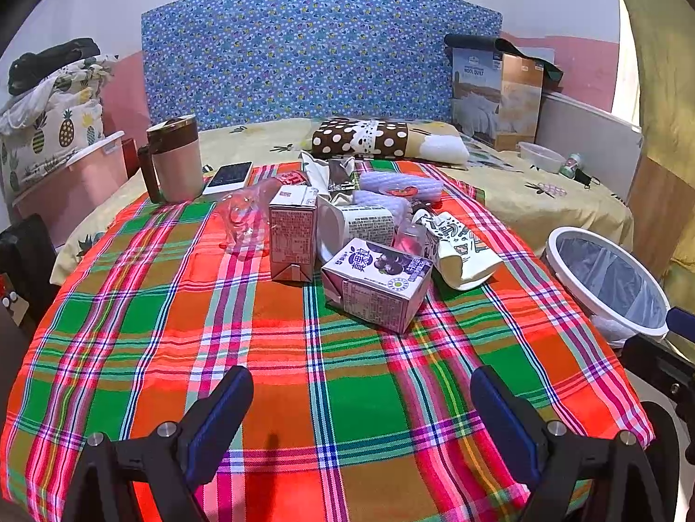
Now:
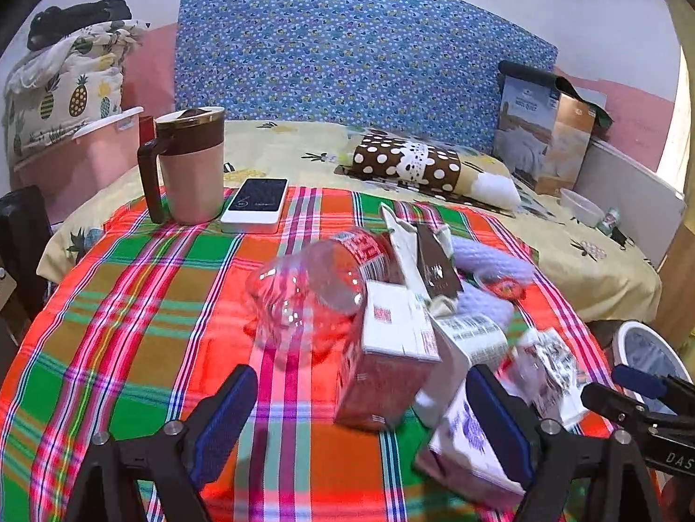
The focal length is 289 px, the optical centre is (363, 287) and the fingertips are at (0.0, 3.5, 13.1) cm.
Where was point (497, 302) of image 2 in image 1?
[392, 198]
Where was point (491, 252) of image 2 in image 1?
[405, 177]
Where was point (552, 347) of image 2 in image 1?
[446, 225]
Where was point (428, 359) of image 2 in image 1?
[308, 208]
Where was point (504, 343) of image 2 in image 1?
[389, 216]
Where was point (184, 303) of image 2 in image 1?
[179, 241]
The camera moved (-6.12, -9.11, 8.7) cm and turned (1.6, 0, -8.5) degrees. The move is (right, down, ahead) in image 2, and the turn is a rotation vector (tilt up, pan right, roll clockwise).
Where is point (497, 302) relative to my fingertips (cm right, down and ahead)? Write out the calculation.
Match in image 1: (392, 198)
Lens distortion: too large to triangulate
Estimated depth ≈ 20.8 cm
Right of the camera ≈ 10.5 cm
Down from the camera ≈ 1.1 cm
From the fingertips = (right, down, depth) - fingertips = (10.5, 1.1, 20.8) - (0.0, 3.5, 13.1) = (10.5, -2.4, 7.7) cm
Between the fingers? no
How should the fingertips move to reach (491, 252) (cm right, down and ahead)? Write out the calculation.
Match in image 1: (405, 177)
Lens distortion: too large to triangulate
Estimated depth ≈ 28.0 cm
Right of the camera ≈ 13.4 cm
Down from the camera ≈ -3.7 cm
From the fingertips = (right, down, depth) - fingertips = (13.4, -3.7, 28.0) - (0.0, 3.5, 13.1) = (13.4, -7.2, 14.9) cm
Between the fingers? no
